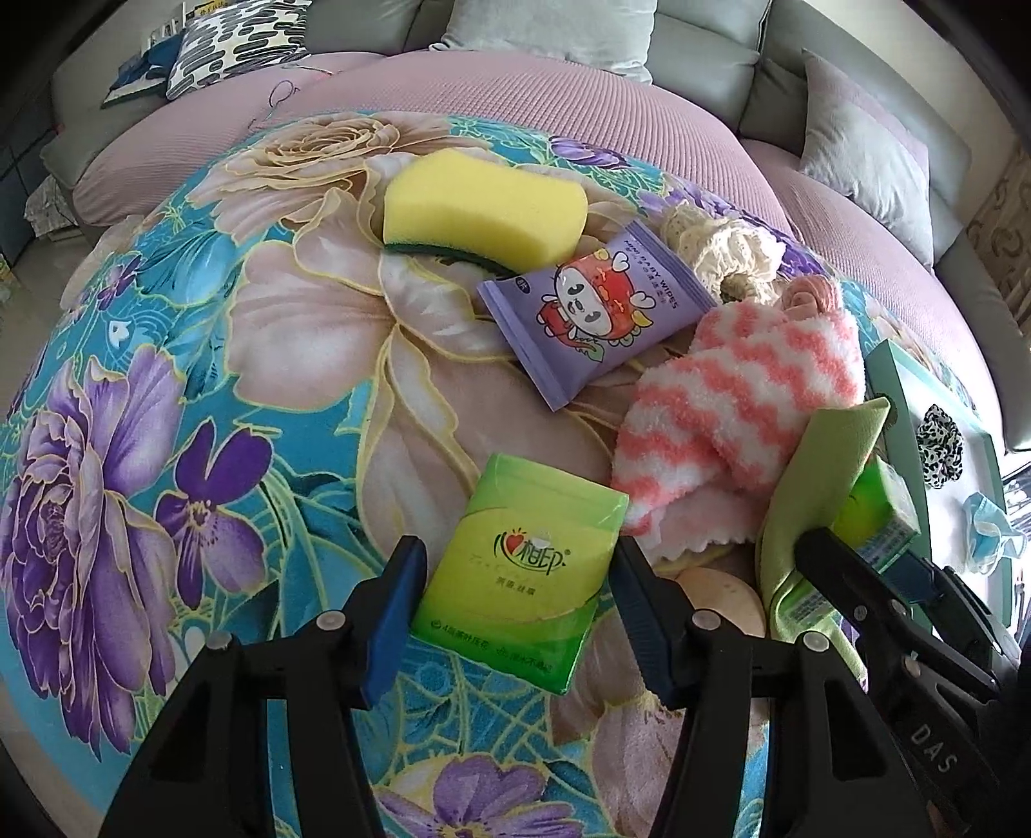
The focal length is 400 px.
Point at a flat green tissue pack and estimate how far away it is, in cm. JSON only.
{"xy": [529, 568], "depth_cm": 10.4}
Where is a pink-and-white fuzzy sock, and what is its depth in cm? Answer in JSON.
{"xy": [741, 407], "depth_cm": 11.5}
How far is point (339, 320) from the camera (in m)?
0.160
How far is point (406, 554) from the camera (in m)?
0.104
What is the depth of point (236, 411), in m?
0.136
